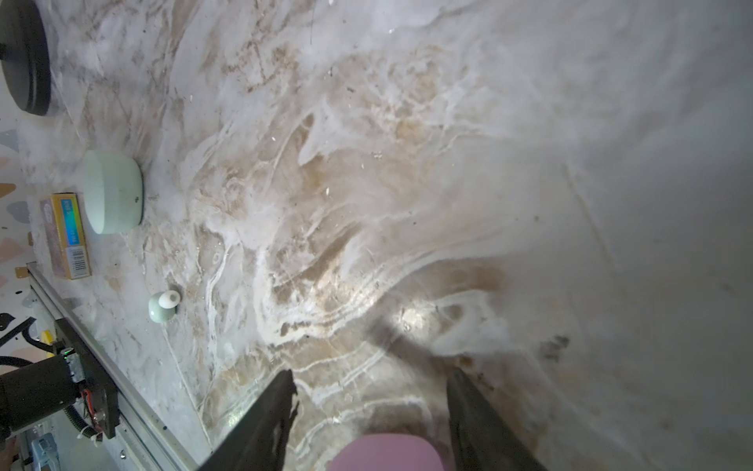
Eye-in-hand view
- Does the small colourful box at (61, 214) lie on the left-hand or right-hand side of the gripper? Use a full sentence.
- For alignment with the small colourful box at (61, 214), the direction of travel is left.
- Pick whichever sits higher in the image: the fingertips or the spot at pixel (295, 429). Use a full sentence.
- In the image, the fingertips appear higher than the spot at pixel (295, 429).
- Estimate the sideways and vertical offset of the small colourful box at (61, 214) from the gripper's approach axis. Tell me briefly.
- It's 333 mm left and 24 mm down.
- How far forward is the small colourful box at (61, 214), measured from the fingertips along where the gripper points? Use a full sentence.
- Ignoring sideways offset, the small colourful box at (61, 214) is ahead of the fingertips along the gripper's axis by 206 mm.
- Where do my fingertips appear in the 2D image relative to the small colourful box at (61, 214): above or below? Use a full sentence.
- The fingertips appear below the small colourful box at (61, 214) in the 2D image.
